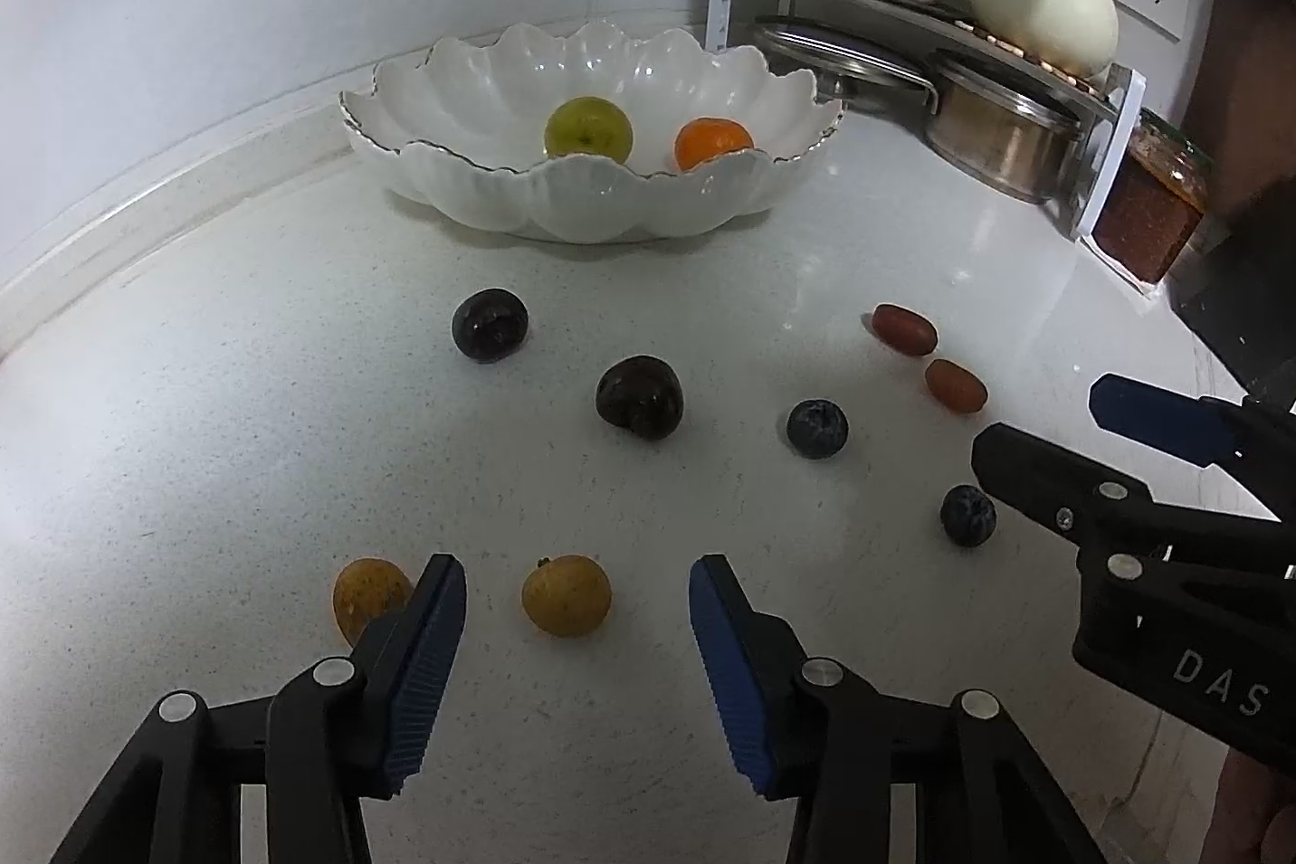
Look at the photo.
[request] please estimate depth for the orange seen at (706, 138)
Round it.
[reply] It's roughly 27 cm from the lens.
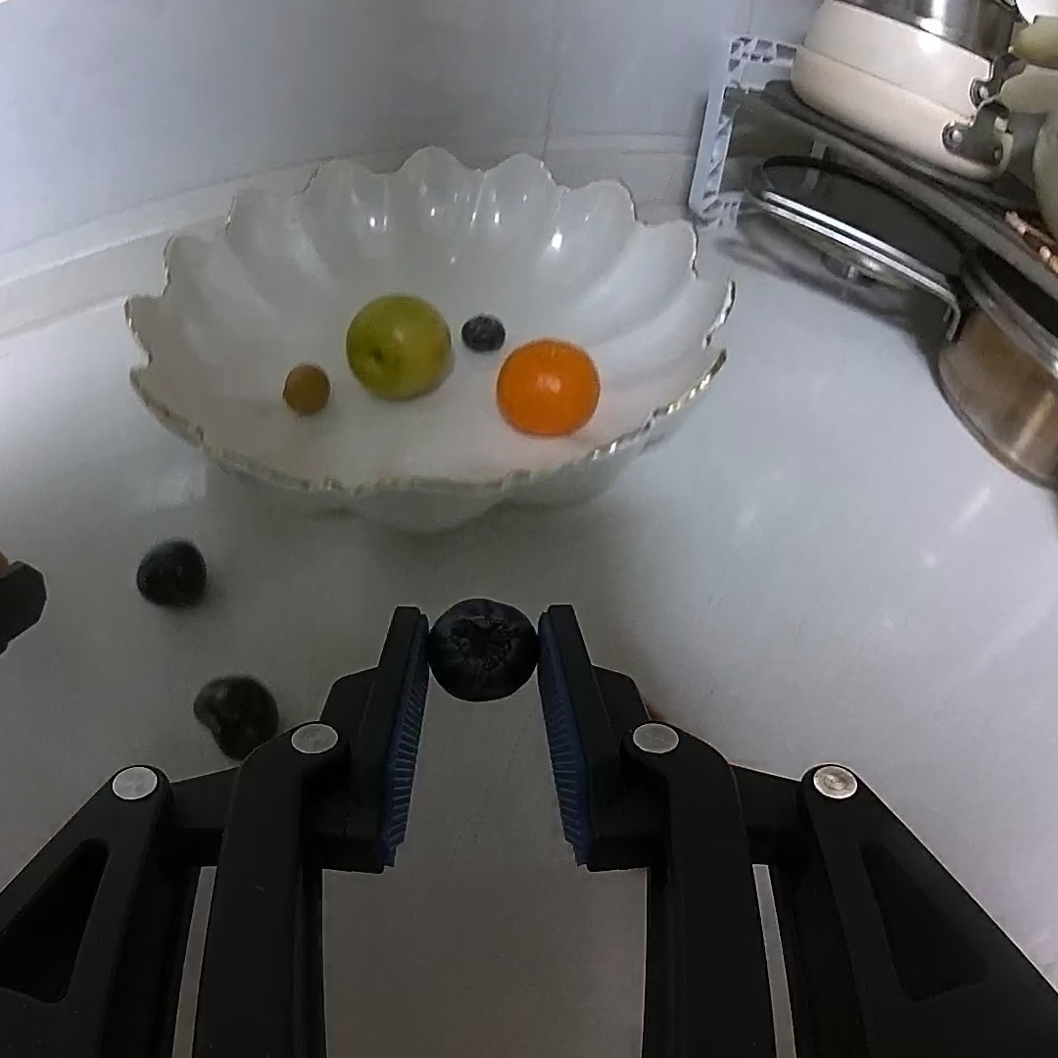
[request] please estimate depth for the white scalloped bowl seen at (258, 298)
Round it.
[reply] It's roughly 32 cm from the lens.
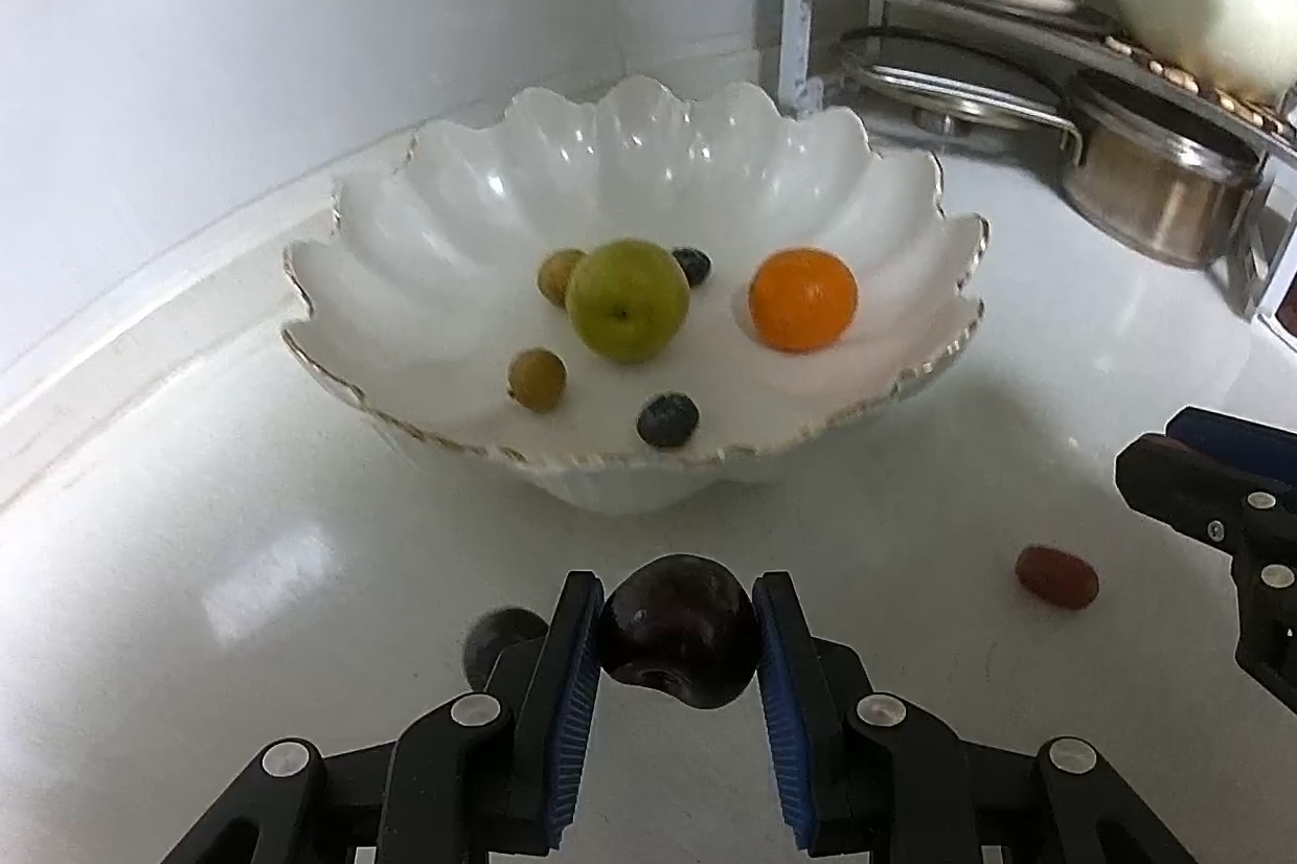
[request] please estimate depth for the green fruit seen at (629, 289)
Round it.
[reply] It's roughly 23 cm from the lens.
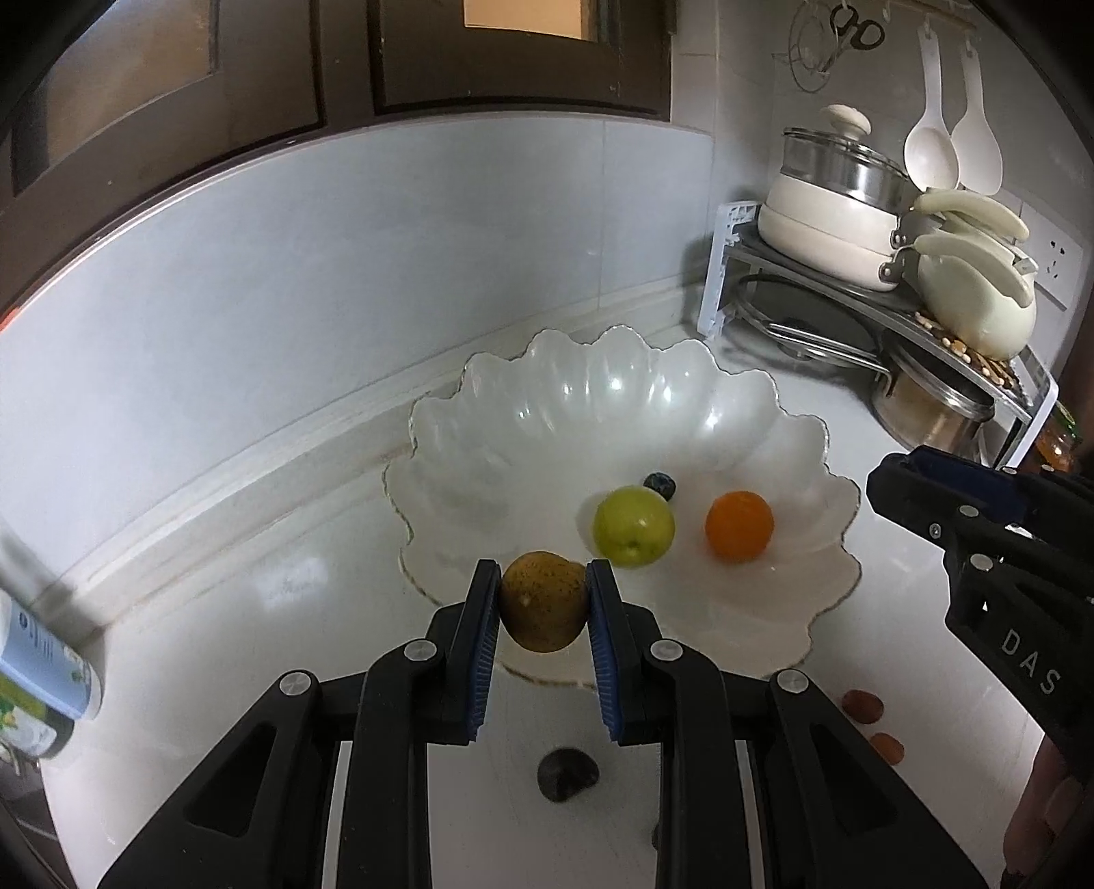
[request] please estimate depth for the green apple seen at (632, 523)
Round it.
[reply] It's roughly 22 cm from the lens.
